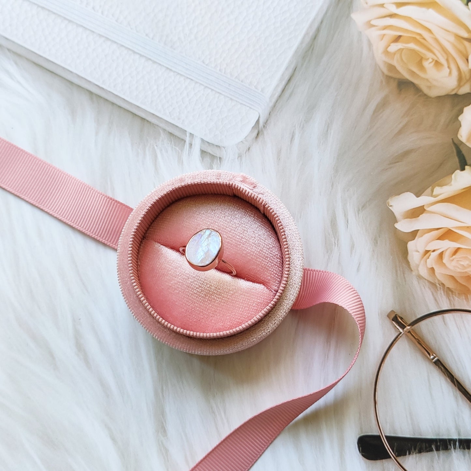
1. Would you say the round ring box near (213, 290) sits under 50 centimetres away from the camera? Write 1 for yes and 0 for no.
1
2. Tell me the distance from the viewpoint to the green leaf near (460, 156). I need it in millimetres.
around 235 millimetres
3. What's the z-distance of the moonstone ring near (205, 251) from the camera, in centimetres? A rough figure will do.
around 21 centimetres
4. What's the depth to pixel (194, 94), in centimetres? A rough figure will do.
around 25 centimetres
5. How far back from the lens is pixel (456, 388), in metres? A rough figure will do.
around 0.23 metres
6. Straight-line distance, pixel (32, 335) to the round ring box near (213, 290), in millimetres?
around 72 millimetres
